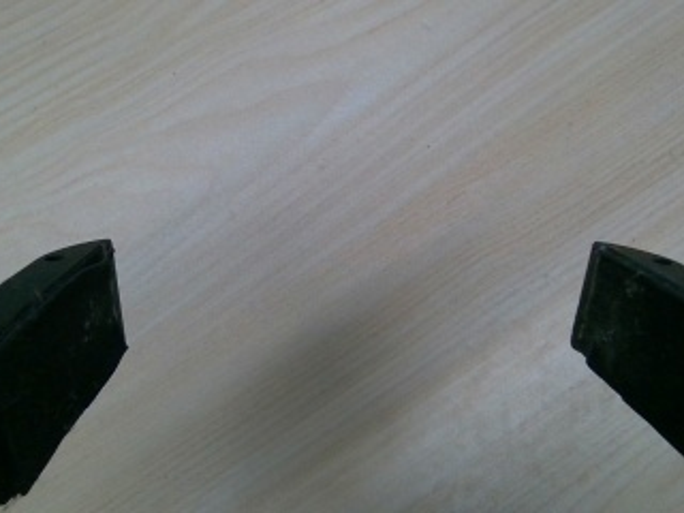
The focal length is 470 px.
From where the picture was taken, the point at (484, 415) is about 0.16 metres away.
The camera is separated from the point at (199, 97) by 0.18 metres.
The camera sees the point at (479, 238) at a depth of 0.17 metres.
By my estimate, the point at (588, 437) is 0.16 metres from the camera.
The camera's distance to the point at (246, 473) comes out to 0.15 metres.
